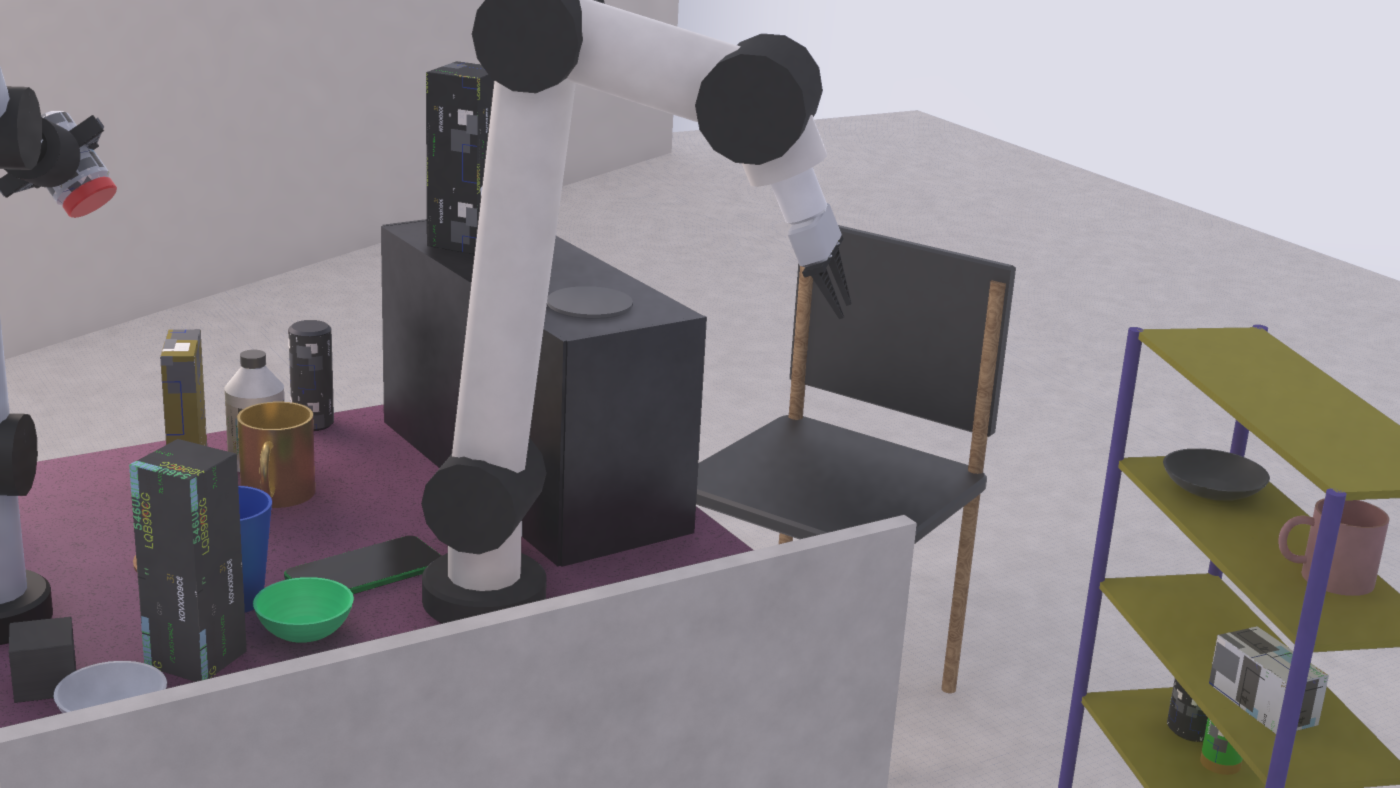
In the real scene, the can near <312, 369> and the phone near <371, 564> are separated by 0.39 metres, point to point.
The distance from the camera to the can near <312, 369> is 2.18 metres.
Between the box near <189, 559> and the spot at <42, 85>, the one that lies farther from the camera is the spot at <42, 85>.
The range from the camera to the phone near <371, 564> is 1.88 metres.
Taking depth into account, the box near <189, 559> and the mug near <278, 451> are 0.39 metres apart.
